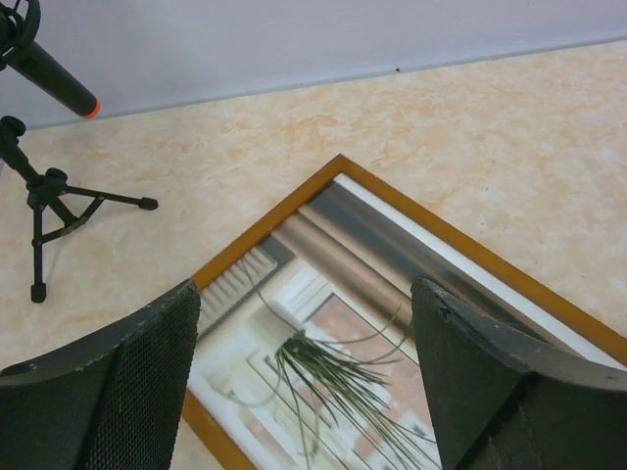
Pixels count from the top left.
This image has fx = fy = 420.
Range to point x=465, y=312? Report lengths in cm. 11.1
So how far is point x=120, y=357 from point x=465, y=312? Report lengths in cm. 8.3
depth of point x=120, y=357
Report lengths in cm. 8.2
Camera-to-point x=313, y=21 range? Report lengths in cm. 59.6
